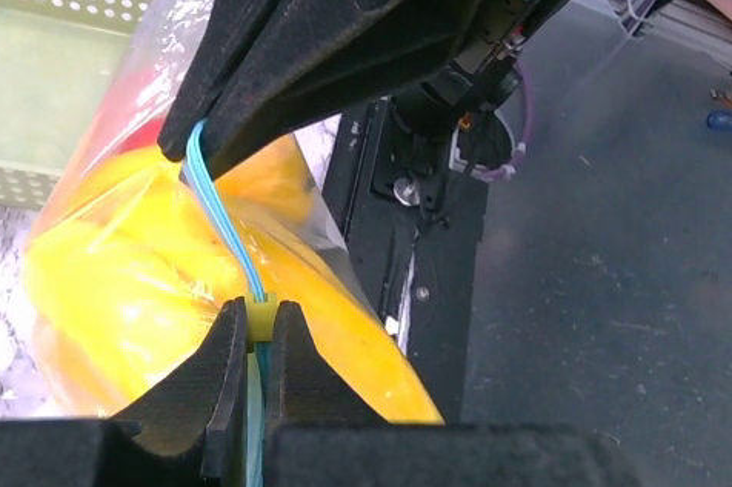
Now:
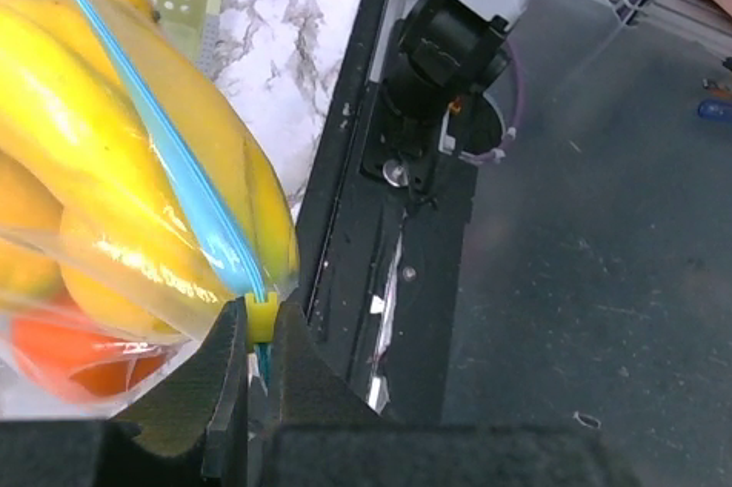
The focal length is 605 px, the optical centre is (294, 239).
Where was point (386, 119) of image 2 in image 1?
[396, 137]
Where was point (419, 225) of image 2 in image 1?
[431, 244]
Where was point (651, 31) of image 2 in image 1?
[657, 42]
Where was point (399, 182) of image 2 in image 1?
[410, 200]
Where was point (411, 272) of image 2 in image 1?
[424, 292]
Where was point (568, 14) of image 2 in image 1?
[574, 27]
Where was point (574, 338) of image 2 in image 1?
[589, 356]
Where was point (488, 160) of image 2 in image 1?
[498, 177]
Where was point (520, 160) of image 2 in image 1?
[530, 176]
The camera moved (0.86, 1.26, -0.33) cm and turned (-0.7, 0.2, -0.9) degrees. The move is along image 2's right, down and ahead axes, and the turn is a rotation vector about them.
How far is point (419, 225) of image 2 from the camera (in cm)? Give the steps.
In image 1: (431, 244)
Lens distortion: small
With the camera's turn undone = (431, 244) rotated by (0.7, -0.2, 0.9) degrees = (429, 239)
Parallax in y = 239 - 225 = 14 px
Pixels from centre = 239 - 239 = 0 px
Depth = (focal length · move down - pixels from centre · move ahead) / parallax = (605 · 1.26 - 0 · (-0.33)) / 14 = (762.3 - 0) / 14 = 762.3 / 14 = 54.4 cm
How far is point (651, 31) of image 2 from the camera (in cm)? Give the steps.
In image 1: (657, 42)
Lens distortion: small
With the camera's turn undone = (657, 42) rotated by (0.7, -0.2, 0.9) degrees = (659, 40)
Parallax in y = 40 - 31 = 9 px, too small to triangulate
Estimated depth ≈ 75.1 cm
